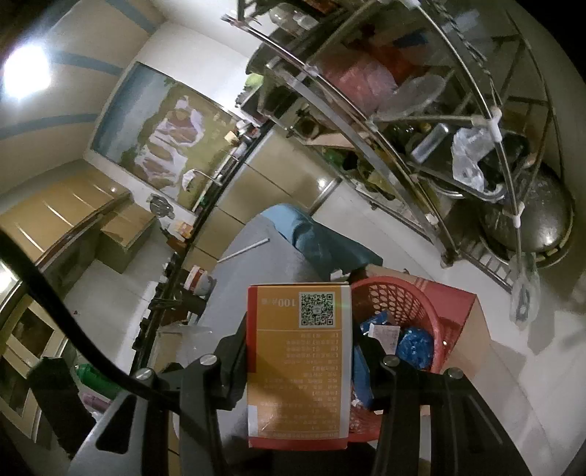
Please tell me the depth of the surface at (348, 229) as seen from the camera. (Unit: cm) 141.9
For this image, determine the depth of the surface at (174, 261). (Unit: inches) 82.0
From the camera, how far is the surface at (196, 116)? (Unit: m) 1.764
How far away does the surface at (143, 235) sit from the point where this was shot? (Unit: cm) 190.2
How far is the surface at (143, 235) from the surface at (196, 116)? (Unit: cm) 132.4
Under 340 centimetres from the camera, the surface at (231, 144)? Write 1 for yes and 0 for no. 1
